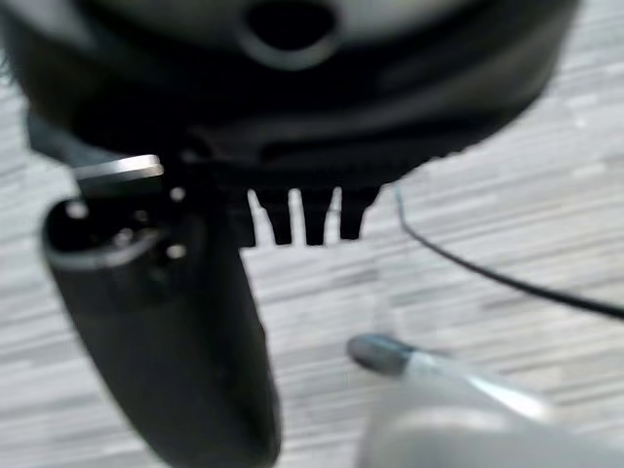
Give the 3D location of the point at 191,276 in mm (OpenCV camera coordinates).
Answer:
(-26, 7, 63)

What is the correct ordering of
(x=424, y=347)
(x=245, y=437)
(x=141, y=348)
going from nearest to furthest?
1. (x=141, y=348)
2. (x=245, y=437)
3. (x=424, y=347)

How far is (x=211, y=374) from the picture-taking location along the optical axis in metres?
0.073

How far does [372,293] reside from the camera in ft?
1.926

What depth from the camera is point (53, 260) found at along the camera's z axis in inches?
2.24

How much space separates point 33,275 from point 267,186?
3.462ft

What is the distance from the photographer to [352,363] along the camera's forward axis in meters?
0.561

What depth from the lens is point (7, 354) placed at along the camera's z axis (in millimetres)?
752

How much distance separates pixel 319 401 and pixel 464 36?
2.000ft

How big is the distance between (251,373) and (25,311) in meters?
1.024

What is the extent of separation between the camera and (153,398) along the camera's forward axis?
2.80 inches

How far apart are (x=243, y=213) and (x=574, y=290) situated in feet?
2.143

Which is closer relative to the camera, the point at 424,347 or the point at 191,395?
the point at 191,395

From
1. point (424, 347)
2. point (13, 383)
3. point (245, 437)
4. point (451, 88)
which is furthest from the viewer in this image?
point (13, 383)

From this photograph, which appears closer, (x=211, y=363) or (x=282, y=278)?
(x=211, y=363)

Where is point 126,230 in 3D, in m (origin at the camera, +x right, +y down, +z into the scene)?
(-0.038, -0.003, 0.061)

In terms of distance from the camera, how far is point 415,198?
24.27 inches

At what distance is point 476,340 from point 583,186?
37.1 cm

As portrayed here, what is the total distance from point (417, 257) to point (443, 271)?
0.173 feet

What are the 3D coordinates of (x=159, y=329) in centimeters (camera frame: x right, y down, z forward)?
(-3.2, 1.8, 6.3)

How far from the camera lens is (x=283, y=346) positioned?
59.7 cm

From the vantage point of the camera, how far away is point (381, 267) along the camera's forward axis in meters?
0.597

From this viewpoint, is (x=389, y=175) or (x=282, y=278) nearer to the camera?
(x=389, y=175)
